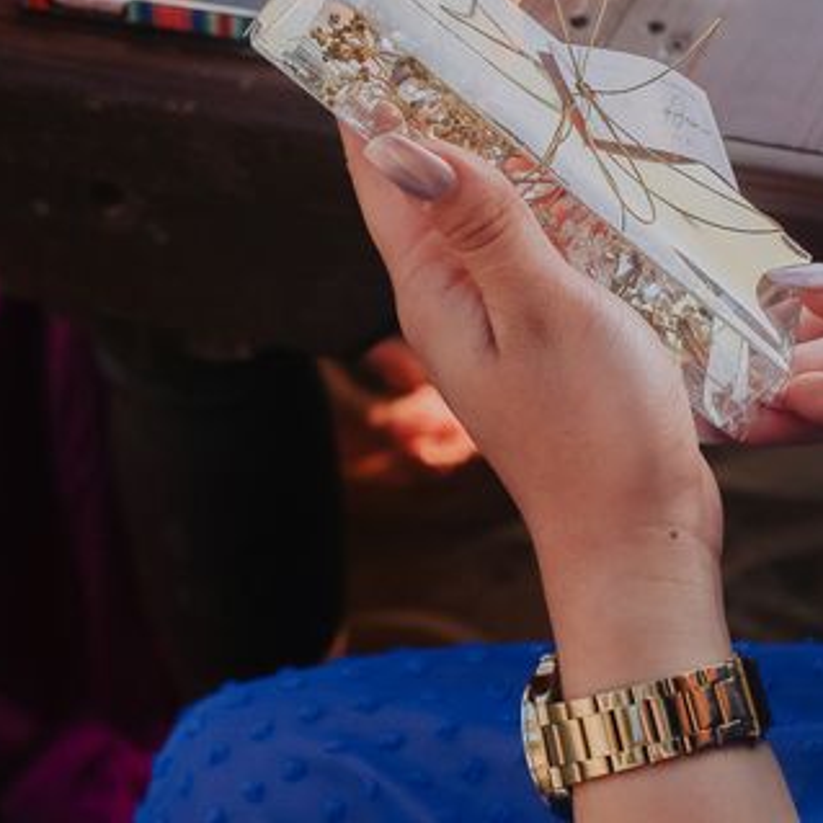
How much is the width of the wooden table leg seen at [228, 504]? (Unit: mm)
86mm

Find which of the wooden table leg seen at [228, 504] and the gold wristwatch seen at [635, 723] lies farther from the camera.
The wooden table leg

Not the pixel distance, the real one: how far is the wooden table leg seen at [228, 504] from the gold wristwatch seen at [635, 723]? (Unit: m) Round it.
0.46m

